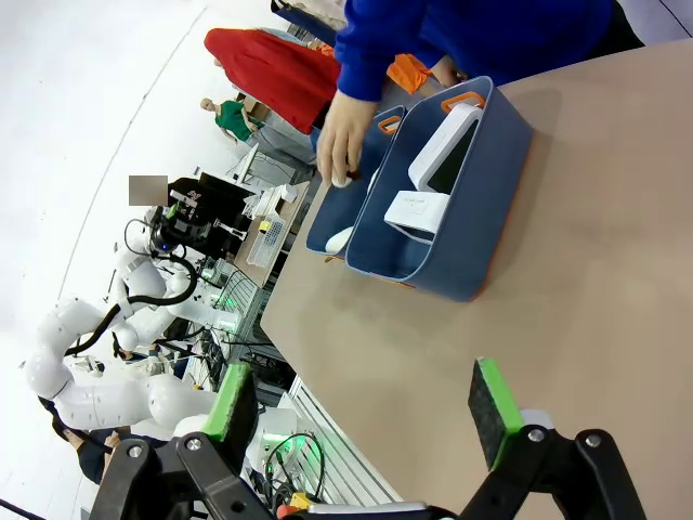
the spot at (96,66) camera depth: 321.6 cm
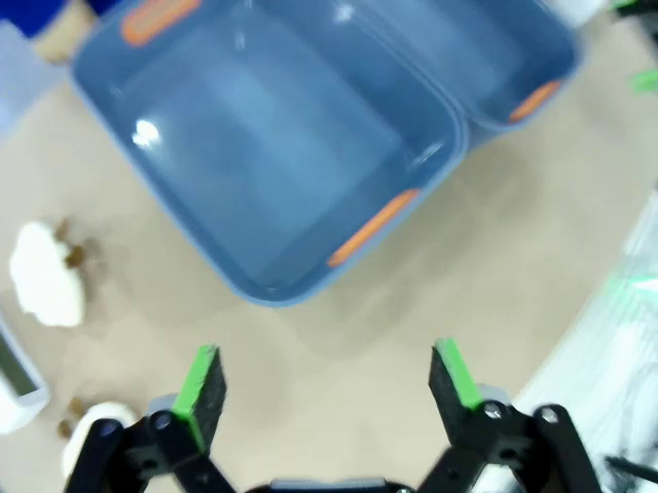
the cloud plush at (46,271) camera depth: 29.7 cm
